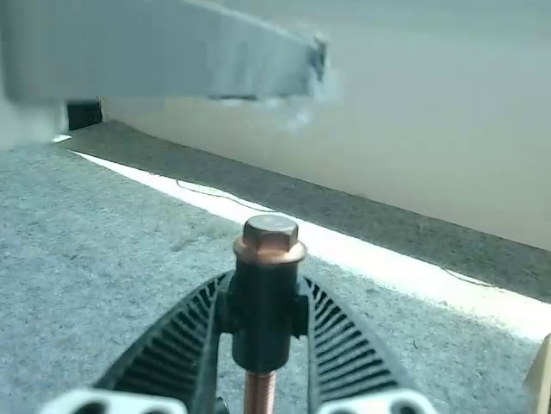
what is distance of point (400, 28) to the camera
420 millimeters
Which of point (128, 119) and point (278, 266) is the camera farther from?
point (128, 119)
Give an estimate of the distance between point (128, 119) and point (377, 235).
517 millimeters
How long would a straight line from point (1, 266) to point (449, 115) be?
468 millimeters
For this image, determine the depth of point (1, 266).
348 millimeters
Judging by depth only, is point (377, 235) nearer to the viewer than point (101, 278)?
no
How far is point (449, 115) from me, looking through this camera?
427 millimeters
